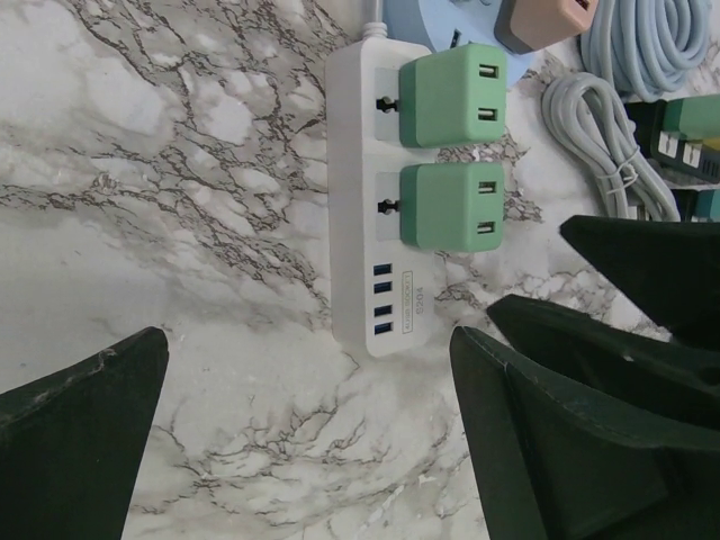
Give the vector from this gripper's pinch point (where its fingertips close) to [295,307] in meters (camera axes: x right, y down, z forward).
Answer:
(-0.020, -0.001, 0.110)

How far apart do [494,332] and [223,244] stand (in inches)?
8.56

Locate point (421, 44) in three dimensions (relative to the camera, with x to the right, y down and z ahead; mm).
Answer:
(32, -119, 259)

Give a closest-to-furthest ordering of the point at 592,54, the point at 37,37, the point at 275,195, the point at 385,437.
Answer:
1. the point at 37,37
2. the point at 275,195
3. the point at 385,437
4. the point at 592,54

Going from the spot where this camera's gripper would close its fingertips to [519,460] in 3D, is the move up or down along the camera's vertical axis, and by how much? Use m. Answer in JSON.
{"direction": "down", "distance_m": 0.018}

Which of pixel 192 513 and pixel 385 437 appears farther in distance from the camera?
pixel 385 437

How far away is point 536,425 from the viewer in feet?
0.30

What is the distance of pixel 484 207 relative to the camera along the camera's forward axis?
222 mm

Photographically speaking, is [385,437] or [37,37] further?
[385,437]

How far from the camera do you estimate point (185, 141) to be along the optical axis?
0.21 m

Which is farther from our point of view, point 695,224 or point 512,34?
point 512,34

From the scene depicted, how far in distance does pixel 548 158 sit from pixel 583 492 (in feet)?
1.12

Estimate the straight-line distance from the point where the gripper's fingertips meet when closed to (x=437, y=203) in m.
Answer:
0.11

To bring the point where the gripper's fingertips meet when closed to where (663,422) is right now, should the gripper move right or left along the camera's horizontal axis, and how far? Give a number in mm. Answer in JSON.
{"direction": "right", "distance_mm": 64}

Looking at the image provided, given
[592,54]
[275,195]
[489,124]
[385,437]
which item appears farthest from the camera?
[592,54]

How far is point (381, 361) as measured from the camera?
0.30 metres

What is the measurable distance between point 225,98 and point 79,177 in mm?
73

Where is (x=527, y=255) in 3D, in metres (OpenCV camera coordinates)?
(0.126, -0.011, 0.375)

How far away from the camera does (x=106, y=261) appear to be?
0.655 ft

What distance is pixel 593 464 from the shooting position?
7.3 centimetres

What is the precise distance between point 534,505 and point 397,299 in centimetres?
17.1

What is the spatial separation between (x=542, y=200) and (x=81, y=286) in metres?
0.32

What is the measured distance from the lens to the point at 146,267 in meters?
0.21

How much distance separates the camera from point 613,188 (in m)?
0.39

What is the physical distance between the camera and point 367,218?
0.24 meters

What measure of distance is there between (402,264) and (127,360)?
0.17m

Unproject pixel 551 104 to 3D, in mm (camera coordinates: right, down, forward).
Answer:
(136, -118, 353)
